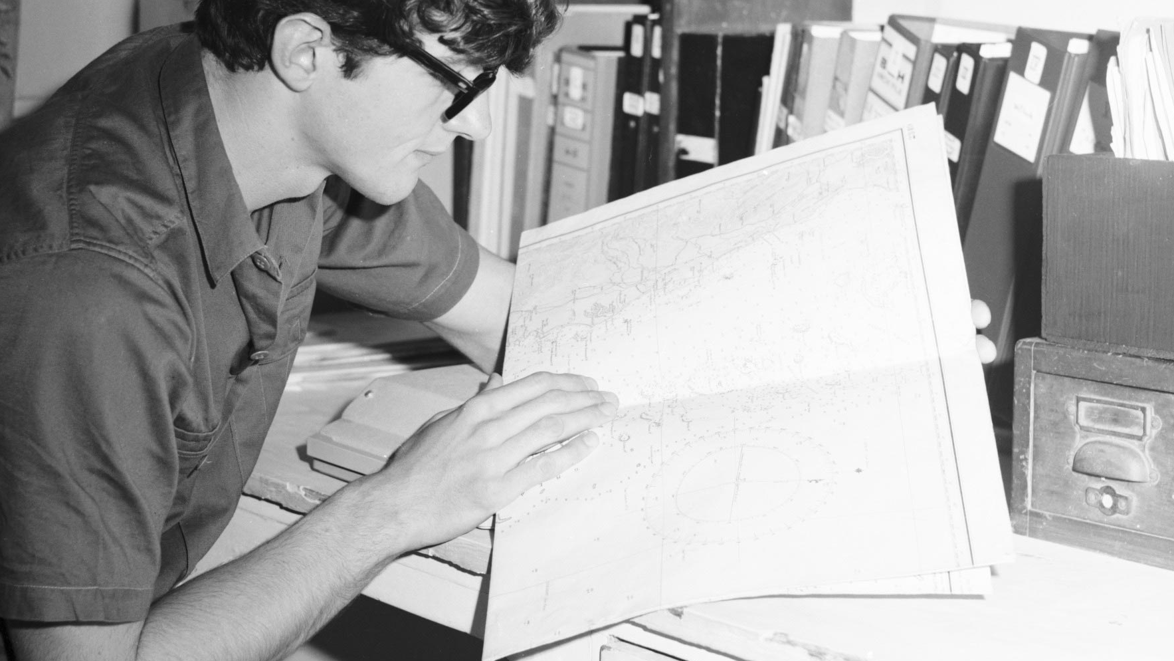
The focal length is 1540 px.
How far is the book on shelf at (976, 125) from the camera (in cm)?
140.2
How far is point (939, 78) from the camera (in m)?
1.435
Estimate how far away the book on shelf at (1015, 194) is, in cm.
135.5
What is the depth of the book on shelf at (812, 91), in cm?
161.4
